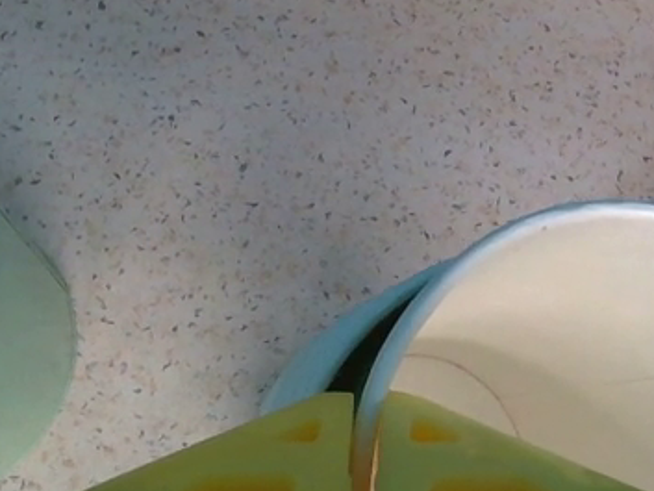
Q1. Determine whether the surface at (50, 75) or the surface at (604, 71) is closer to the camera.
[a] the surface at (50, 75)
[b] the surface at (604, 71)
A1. a

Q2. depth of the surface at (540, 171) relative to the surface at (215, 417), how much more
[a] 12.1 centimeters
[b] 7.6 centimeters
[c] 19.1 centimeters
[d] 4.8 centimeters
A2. d

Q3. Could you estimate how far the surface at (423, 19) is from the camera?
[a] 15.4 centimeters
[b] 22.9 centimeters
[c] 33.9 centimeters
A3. c

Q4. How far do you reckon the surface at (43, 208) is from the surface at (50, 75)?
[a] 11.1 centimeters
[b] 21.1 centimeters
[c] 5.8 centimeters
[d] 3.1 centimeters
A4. c

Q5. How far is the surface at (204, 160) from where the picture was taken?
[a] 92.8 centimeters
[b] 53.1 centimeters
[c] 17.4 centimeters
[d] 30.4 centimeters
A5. d

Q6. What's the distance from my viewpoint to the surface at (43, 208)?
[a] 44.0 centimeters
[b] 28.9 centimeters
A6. b

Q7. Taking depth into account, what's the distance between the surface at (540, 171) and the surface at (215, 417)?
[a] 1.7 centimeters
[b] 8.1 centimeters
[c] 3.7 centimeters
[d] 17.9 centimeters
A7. d

